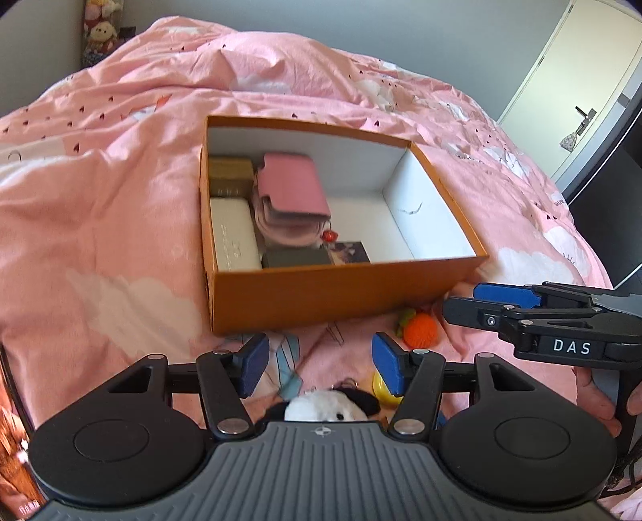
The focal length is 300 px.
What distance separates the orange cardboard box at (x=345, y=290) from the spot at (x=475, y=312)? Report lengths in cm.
11.9

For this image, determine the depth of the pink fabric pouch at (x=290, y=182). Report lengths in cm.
34.7

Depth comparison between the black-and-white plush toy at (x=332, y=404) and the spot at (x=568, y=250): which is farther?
spot at (x=568, y=250)

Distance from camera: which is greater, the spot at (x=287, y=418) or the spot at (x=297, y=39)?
spot at (x=297, y=39)

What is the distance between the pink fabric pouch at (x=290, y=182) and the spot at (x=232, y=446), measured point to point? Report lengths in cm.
32.6

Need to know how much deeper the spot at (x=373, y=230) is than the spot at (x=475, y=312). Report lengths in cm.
26.4

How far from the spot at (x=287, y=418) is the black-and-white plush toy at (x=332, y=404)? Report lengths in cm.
3.8

